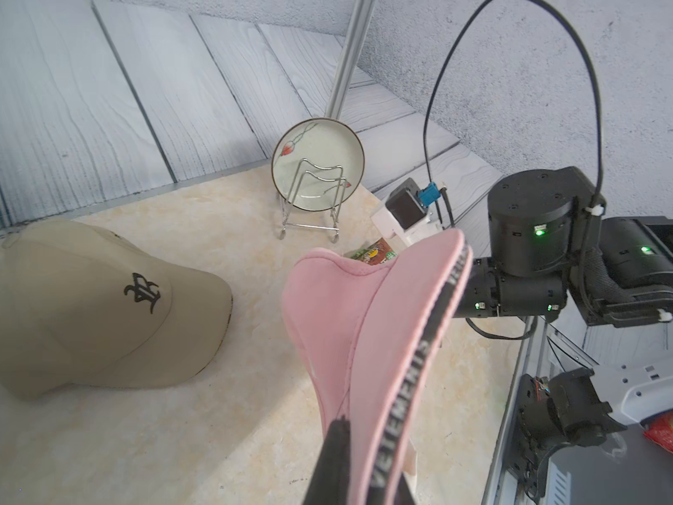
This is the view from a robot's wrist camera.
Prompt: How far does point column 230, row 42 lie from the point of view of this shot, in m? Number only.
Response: 0.504

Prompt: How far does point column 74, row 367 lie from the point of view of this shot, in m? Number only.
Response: 0.284

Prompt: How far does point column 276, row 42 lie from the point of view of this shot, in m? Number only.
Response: 0.565

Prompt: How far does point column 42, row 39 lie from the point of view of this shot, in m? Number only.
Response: 0.349

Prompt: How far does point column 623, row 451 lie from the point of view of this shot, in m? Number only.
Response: 0.499

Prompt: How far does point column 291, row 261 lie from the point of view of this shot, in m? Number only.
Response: 0.527

